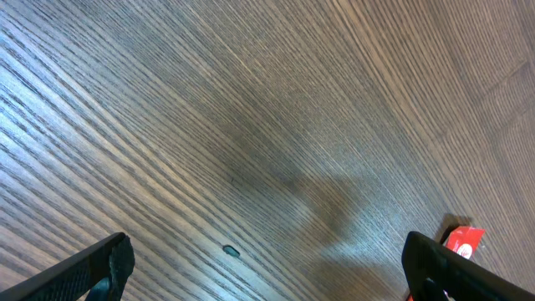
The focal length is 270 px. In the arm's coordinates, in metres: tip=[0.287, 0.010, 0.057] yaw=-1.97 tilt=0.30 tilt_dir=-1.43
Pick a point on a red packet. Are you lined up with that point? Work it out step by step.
Red packet: pixel (465, 237)
Spot straight below the gripper: (236, 173)
Gap right in the picture ≈ 0.192 m
Gap up in the picture ≈ -0.074 m
Picture right, in the arm's axes = (cos(yaw), sin(yaw)) = (cos(-1.97), sin(-1.97)) = (-0.389, -0.921)
Picture up, in the arm's axes = (-sin(yaw), cos(yaw)) = (0.921, -0.389)
Move = gap right · picture right + gap up · picture up = 0.192 · (-0.389, -0.921) + (-0.074) · (0.921, -0.389) = (-0.143, -0.148) m
New position = tip + move = (0.287, 0.010) + (-0.143, -0.148) = (0.144, -0.138) m
Distance to move = √((-0.143)² + (-0.148)²) = 0.206 m
Lined up (within 0.02 m)? 0.206 ≥ 0.02, so no
